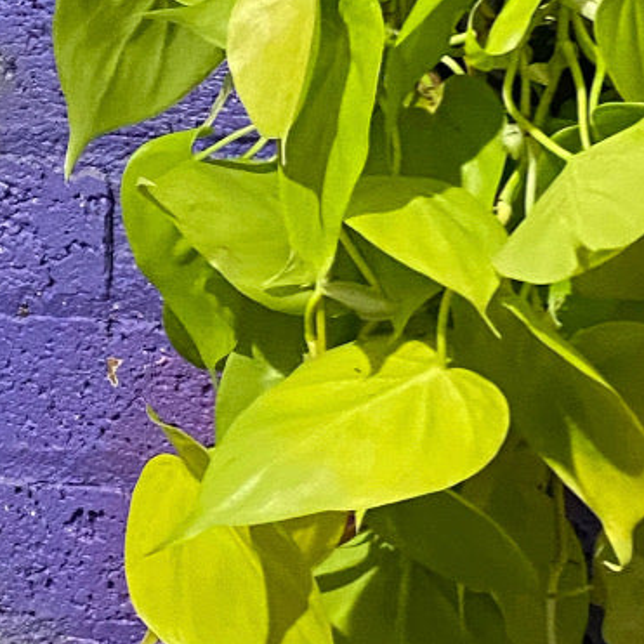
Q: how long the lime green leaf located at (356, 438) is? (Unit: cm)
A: Around 8.9 centimeters long.
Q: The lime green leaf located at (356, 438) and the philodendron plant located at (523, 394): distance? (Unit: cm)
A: Roughly 6.2 centimeters.
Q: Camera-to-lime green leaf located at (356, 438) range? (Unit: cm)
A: I'd estimate 58.3 centimeters.
